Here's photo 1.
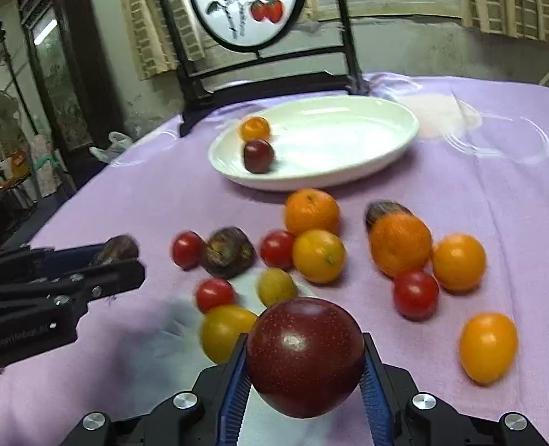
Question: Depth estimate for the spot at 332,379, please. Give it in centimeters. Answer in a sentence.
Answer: Its depth is about 8.3 cm.

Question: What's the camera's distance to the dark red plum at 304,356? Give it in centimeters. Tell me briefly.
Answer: 8.6 cm.

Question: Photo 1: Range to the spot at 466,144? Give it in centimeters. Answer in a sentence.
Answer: I'd estimate 31.3 cm.

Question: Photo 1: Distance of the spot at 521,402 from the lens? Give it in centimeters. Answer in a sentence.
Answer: It's 10.8 cm away.

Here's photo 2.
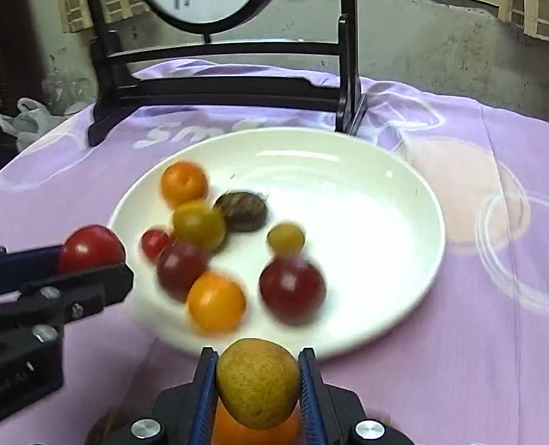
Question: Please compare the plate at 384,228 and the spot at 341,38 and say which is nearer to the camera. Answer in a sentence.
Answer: The plate at 384,228 is the nearer one.

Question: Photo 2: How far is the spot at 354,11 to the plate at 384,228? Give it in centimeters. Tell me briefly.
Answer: Roughly 22.6 cm.

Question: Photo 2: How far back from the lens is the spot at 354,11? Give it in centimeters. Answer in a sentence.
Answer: The camera is 33.1 cm from the spot at 354,11.

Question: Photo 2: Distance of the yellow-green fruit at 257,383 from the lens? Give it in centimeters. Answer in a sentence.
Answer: The depth is 9.7 cm.

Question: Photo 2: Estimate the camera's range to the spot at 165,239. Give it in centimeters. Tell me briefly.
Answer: 26.2 cm from the camera.

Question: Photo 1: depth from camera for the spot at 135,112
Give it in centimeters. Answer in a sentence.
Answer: It's roughly 156.5 cm from the lens.

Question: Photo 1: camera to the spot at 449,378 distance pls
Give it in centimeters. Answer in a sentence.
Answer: I'd say 13.8 cm.

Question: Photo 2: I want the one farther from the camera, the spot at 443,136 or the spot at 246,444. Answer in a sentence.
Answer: The spot at 443,136 is further.

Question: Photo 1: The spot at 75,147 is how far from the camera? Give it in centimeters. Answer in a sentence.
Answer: The spot at 75,147 sits about 158.5 cm away.

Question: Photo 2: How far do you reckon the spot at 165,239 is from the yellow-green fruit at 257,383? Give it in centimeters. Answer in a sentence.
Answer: I'd say 18.4 cm.

